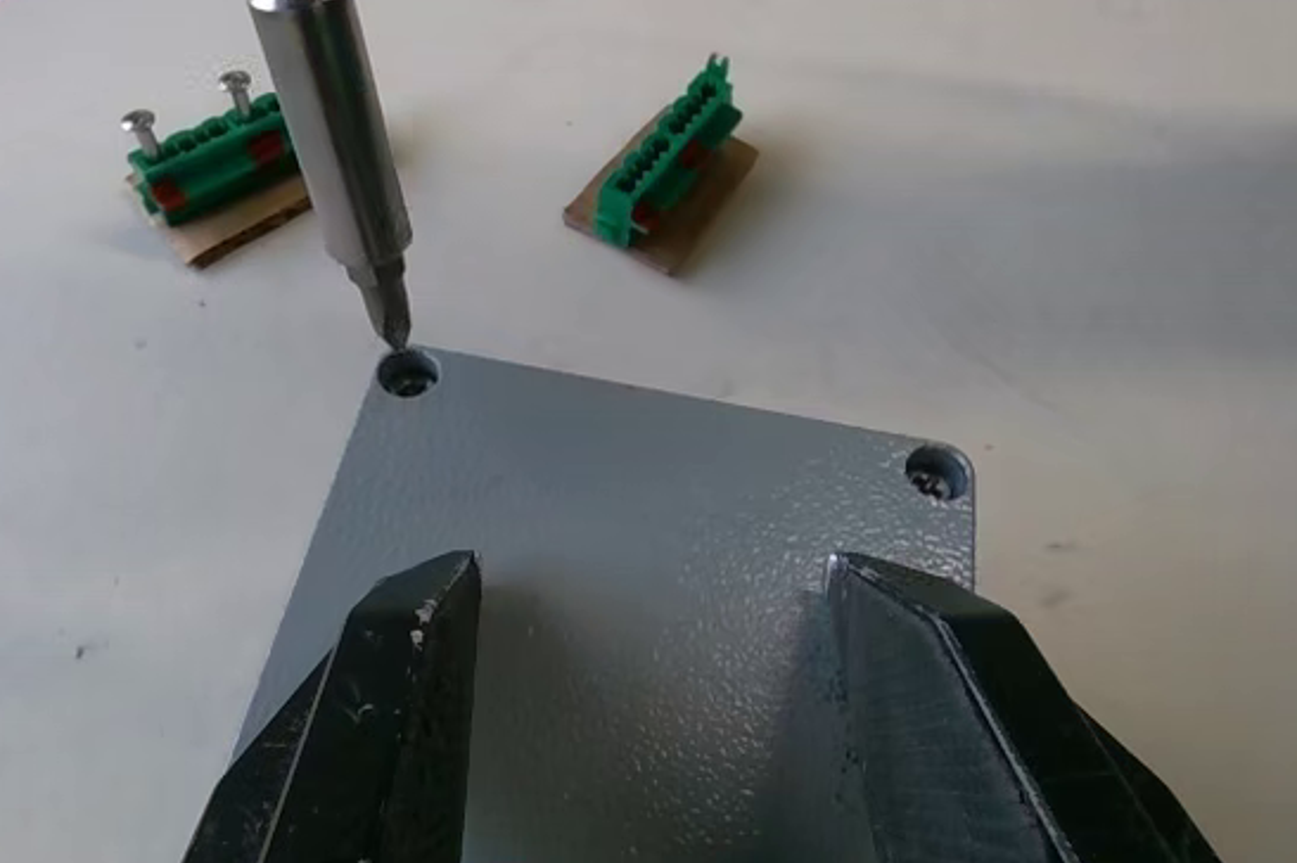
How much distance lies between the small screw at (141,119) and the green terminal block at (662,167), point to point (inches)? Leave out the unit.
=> 4.1
